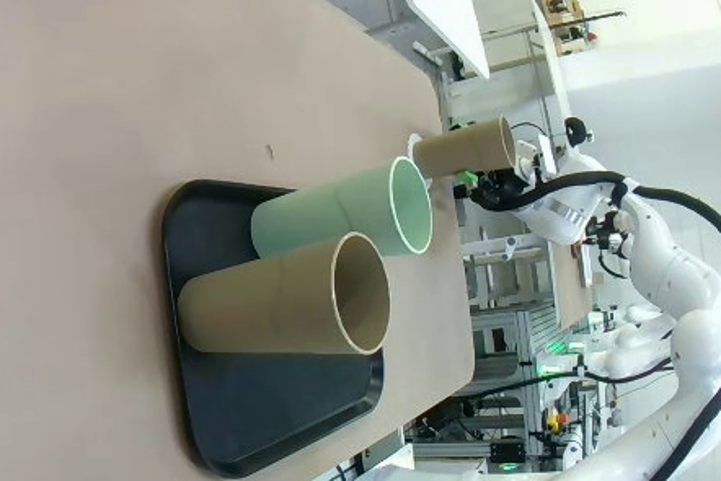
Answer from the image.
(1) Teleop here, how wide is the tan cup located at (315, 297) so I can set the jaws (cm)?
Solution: Probably around 7.1 cm.
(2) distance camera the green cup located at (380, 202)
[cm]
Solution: 47.7 cm from the camera.
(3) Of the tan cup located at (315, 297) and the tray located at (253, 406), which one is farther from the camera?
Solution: The more distant is the tray.
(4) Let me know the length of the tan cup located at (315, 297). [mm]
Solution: around 167 mm
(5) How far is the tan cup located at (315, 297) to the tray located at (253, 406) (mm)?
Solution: Looks like 198 mm.
